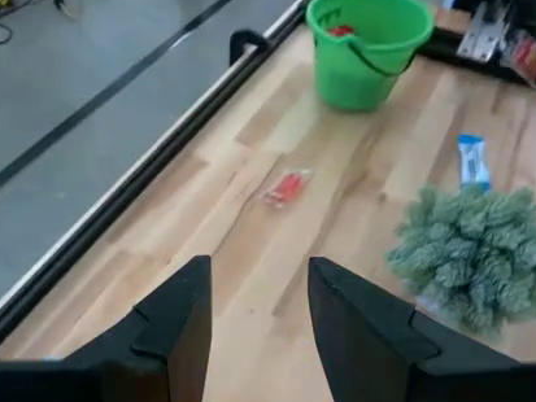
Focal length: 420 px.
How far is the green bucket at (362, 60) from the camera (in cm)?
52.3
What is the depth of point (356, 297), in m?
0.080
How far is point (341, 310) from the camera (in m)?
0.083
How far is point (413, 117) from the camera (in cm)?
63.1
